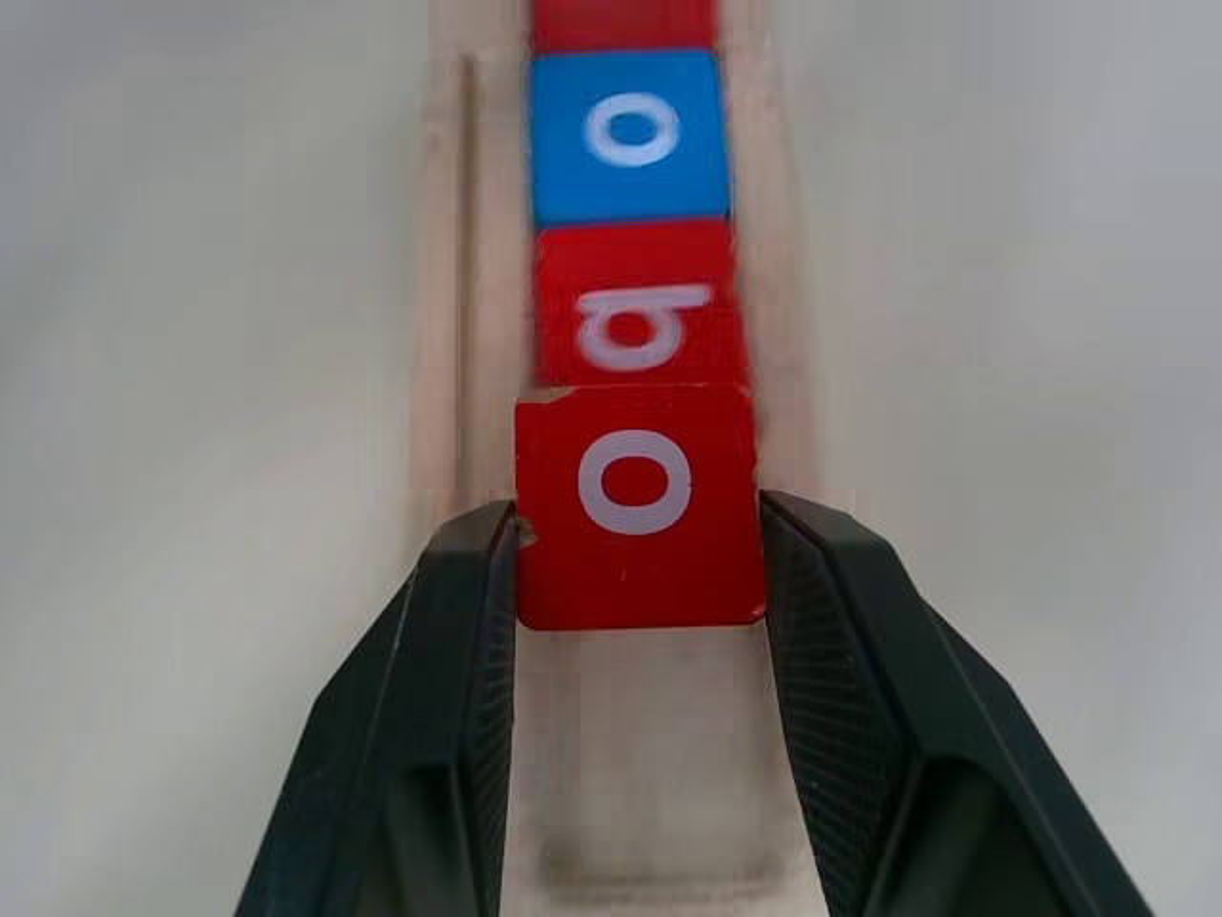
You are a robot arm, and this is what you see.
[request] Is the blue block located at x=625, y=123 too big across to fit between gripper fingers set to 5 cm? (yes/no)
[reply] No
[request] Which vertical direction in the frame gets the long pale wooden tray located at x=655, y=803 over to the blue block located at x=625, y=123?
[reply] up
